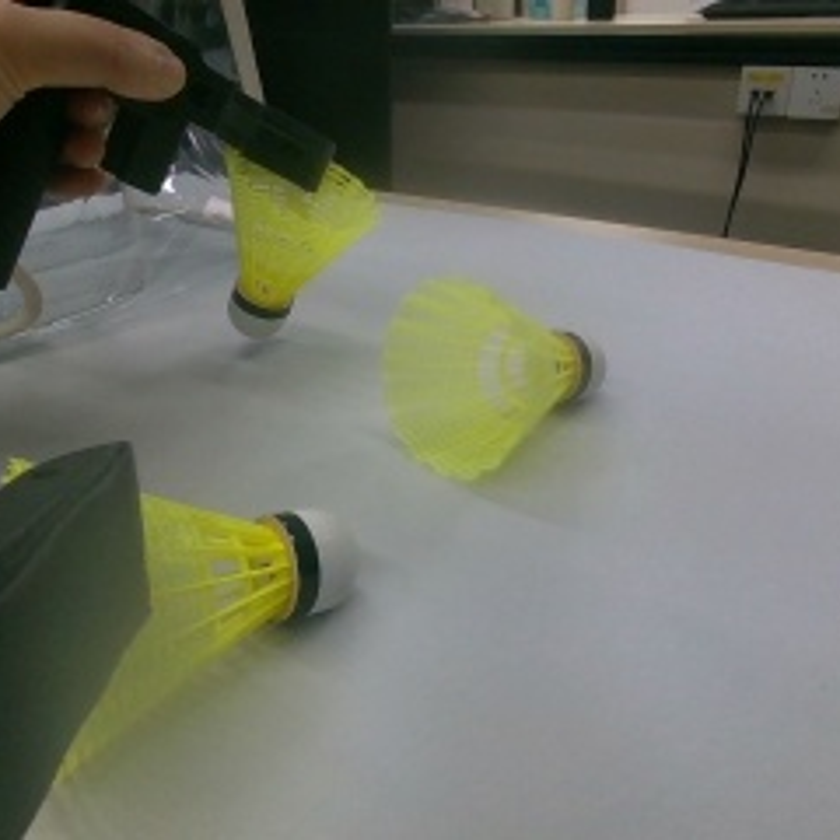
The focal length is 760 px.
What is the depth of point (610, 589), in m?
0.200
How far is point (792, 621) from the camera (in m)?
0.187
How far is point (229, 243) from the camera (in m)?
0.484
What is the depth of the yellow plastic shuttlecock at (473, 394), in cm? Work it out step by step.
Real span ≈ 5.8 cm
Edge pixels: (434, 468), (516, 314)
Span in the image = sqrt((516 - 434)^2 + (468 - 314)^2) = 174 px
Distance from the camera = focal length * real span / span in the image = 760 * 5.8 / 174 = 25.3 cm
